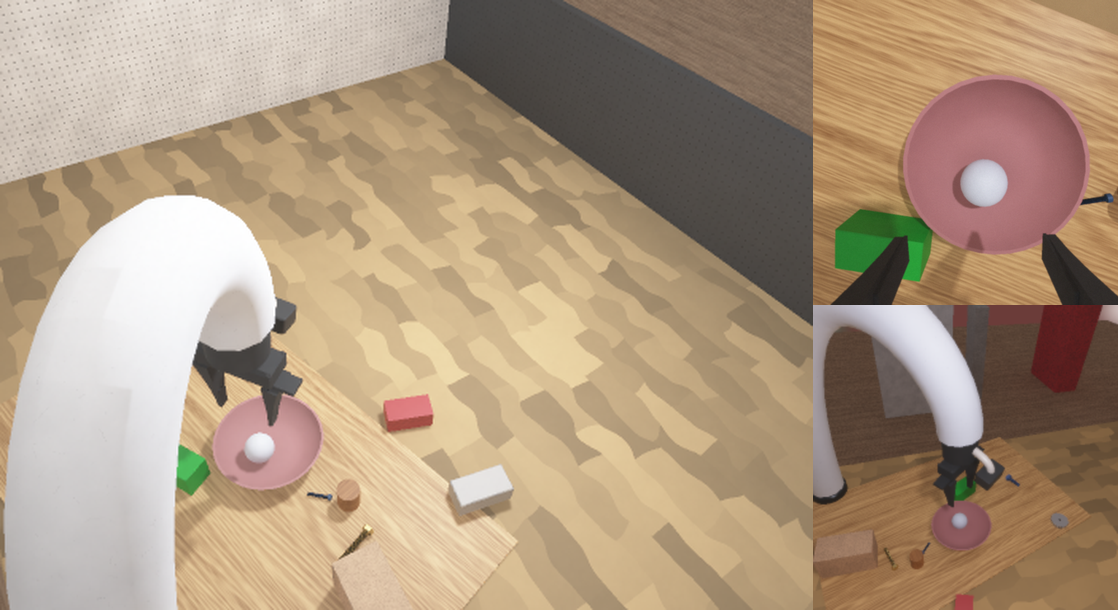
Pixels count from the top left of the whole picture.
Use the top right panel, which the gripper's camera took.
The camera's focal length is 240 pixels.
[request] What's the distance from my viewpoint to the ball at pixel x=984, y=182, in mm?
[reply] about 167 millimetres
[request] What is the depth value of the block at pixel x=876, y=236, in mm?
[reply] about 185 millimetres
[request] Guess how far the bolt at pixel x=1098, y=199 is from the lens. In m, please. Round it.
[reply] about 0.20 metres
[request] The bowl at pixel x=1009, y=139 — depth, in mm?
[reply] about 195 millimetres
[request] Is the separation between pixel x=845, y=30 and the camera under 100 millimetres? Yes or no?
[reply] no
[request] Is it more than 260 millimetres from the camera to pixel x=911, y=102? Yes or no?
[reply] no
